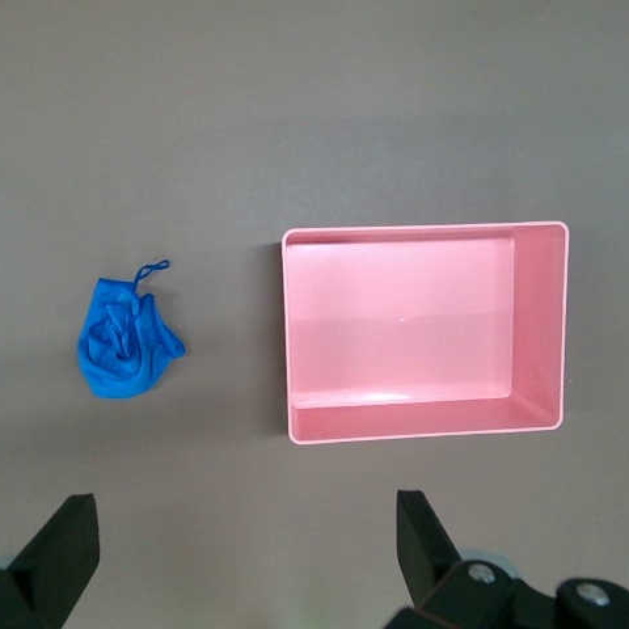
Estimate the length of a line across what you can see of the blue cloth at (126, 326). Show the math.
Physical size ~ 14.2 cm
Edges: (117, 281), (139, 393)
Apparent size = sqrt((139 - 117)**2 + (393 - 281)**2) = 114 px
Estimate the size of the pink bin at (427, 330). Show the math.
Physical size ~ 32.8 cm
Edges: (286, 336), (564, 329)
Apparent size = sqrt((564 - 286)**2 + (336 - 329)**2) = 278 px
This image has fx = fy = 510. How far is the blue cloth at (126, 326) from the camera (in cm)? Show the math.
Distance from the camera = focal length * physical size / apparent size = 510 * 14.2 / 114 = 63.5 cm
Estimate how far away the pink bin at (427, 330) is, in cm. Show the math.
Distance from the camera = focal length * physical size / apparent size = 510 * 32.8 / 278 = 60.2 cm
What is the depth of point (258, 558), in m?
0.694
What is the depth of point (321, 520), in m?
0.692
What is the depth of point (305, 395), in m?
0.666
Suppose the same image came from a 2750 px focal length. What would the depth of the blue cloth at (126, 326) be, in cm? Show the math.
Distance from the camera = focal length * physical size / apparent size = 2750 * 14.2 / 114 = 342.5 cm
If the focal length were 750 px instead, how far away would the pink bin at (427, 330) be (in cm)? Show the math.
Distance from the camera = focal length * physical size / apparent size = 750 * 32.8 / 278 = 88.5 cm
